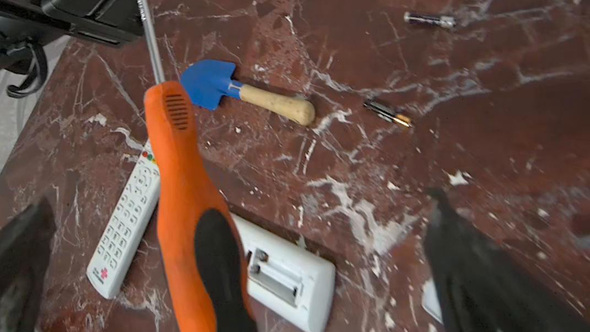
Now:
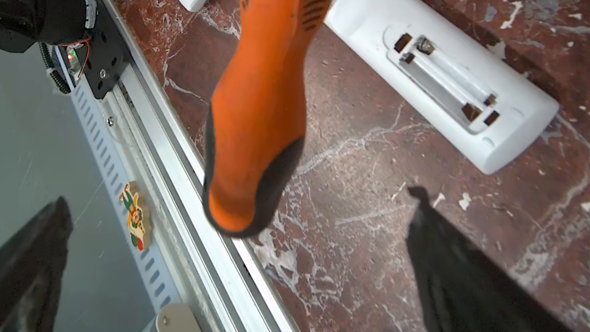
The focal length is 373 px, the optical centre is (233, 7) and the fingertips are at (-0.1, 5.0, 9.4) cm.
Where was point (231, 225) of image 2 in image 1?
out of view
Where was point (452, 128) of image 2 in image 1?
[288, 310]
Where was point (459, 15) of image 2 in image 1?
[277, 227]
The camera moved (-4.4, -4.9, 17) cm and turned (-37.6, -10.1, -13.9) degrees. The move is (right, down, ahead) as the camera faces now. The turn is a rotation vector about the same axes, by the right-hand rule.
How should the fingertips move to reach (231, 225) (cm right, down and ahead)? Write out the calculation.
Match in image 1: out of view, so can't triangulate
Depth by eye ≈ 10.3 cm
Right of the camera ≈ -0.1 cm
Down from the camera ≈ 5.6 cm
From the fingertips = (right, down, depth) - fingertips = (-0.1, 5.6, 10.3) - (-0.1, 5.0, 9.4) = (0.0, 0.6, 0.9) cm
Between the fingers? maybe
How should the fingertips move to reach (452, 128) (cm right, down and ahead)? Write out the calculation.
Match in image 1: (288, 310)
Lens distortion: small
With the camera's turn undone = (288, 310) rotated by (37.6, 10.1, 13.9) degrees = (304, 31)
Shift in x = 304 - 452 = -148 px
Pixels from centre = 304 - 233 = 71 px
Depth = (focal length × move right - pixels from centre × move ahead) / shift = (373 × (-4.4) - 71 × 17) / (-148) = (-1641.2 - 1207) / (-148) = -2848.2 / (-148) = 19.2 cm
Right of the camera ≈ 11.3 cm
Down from the camera ≈ 5.9 cm
From the fingertips = (right, down, depth) - fingertips = (11.3, 5.9, 19.2) - (-0.1, 5.0, 9.4) = (11.4, 0.9, 9.8) cm
Between the fingers? no
